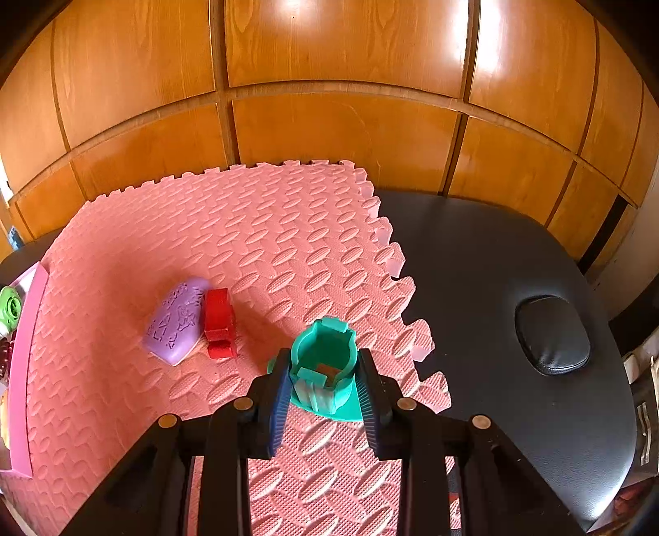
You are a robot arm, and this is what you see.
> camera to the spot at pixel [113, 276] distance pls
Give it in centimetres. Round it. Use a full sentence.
The depth of the spot at pixel [113, 276] is 21 centimetres.
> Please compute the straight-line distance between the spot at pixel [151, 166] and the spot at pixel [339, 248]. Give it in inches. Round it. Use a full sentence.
The distance from the spot at pixel [151, 166] to the spot at pixel [339, 248] is 15 inches.
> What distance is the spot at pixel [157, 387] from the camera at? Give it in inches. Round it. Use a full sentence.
From where the picture was taken, the spot at pixel [157, 387] is about 6 inches away.
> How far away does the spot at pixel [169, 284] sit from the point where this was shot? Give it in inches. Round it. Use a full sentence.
In this image, the depth of the spot at pixel [169, 284] is roughly 8 inches.
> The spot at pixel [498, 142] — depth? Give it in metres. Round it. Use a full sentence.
The estimated depth of the spot at pixel [498, 142] from the camera is 0.33 metres.
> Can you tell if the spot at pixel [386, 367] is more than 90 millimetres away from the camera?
yes
